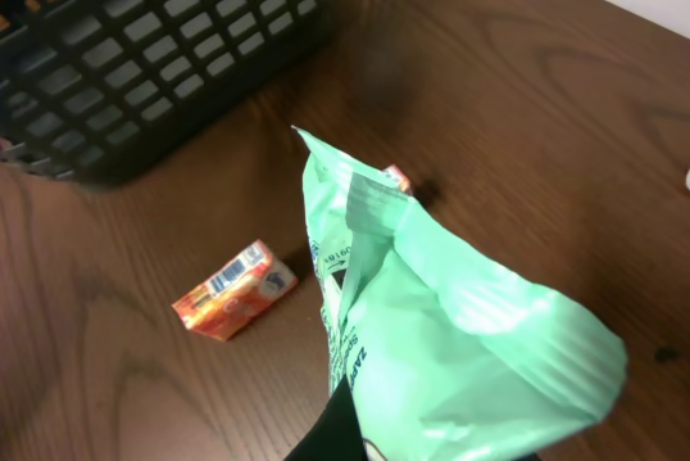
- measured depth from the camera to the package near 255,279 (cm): 29.0
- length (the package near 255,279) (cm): 7.3
